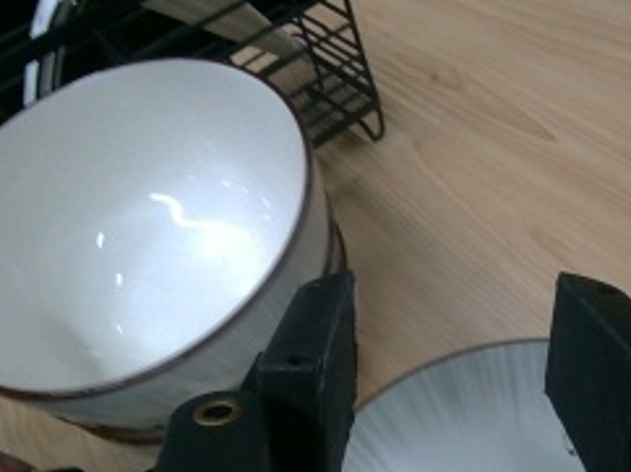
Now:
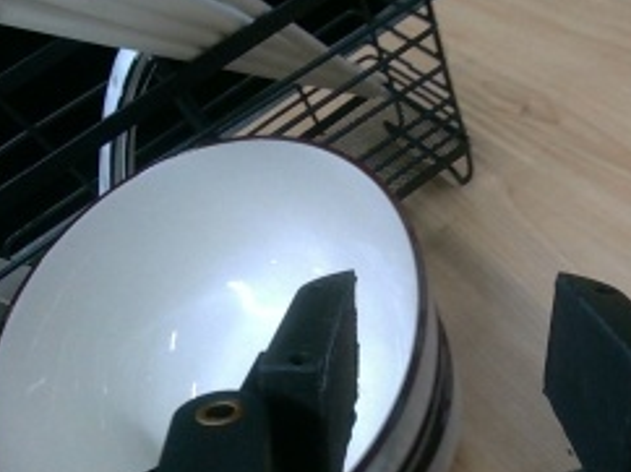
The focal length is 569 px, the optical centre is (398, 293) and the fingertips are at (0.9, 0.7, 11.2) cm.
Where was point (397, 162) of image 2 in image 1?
[308, 114]
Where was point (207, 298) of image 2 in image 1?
[131, 212]
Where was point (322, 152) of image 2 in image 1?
[241, 75]
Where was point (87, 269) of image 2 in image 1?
[11, 176]
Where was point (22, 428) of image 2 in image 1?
out of view
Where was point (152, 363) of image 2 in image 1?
[76, 269]
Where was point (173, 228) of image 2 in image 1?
[99, 142]
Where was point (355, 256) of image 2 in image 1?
[268, 180]
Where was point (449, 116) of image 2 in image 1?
[358, 72]
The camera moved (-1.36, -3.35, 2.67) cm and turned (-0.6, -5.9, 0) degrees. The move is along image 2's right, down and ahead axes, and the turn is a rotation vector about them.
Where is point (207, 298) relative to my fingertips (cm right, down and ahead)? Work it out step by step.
In image 1: (131, 212)
Lens distortion: small
Corrected for the turn = (131, 212) rotated by (0.6, 5.9, 0) degrees = (199, 209)
Shift in y = 209 - 298 = -89 px
Pixels from centre = 209 - 293 = -84 px
Depth = (focal length * move down - pixels from centre * move ahead) / shift = (569 * (-3.35) - (-84) * 2.67) / (-89) = (-1906.15 - (-224.28)) / (-89) = -1681.87 / (-89) = 18.9 cm
Right of the camera = (x - centre x) * depth / focal length = (207 - 398) * 18.9 / 569 = -6.3 cm
Down from the camera = (y - centre y) * depth / focal length = (298 - 293) * 18.9 / 569 = 0.2 cm
Offset = (right, down, depth) - fingertips = (-6.3, 0.2, 18.9) - (0.9, 0.7, 11.2) = (-7.2, -0.5, 7.7) cm
Between the fingers? no
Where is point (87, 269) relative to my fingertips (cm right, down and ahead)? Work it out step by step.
In image 1: (11, 176)
Lens distortion: small
Corrected for the turn = (11, 176) rotated by (0.6, 5.9, 0) degrees = (91, 177)
Shift in y = 177 - 269 = -92 px
Pixels from centre = 177 - 293 = -116 px
Depth = (focal length * move down - pixels from centre * move ahead) / shift = (569 * (-3.35) - (-116) * 2.67) / (-92) = (-1906.15 - (-309.72)) / (-92) = -1596.43 / (-92) = 17.4 cm
Right of the camera = (x - centre x) * depth / focal length = (87 - 398) * 17.4 / 569 = -9.5 cm
Down from the camera = (y - centre y) * depth / focal length = (269 - 293) * 17.4 / 569 = -0.7 cm
Offset = (right, down, depth) - fingertips = (-9.5, -0.7, 17.4) - (0.9, 0.7, 11.2) = (-10.4, -1.4, 6.2) cm
Between the fingers? no
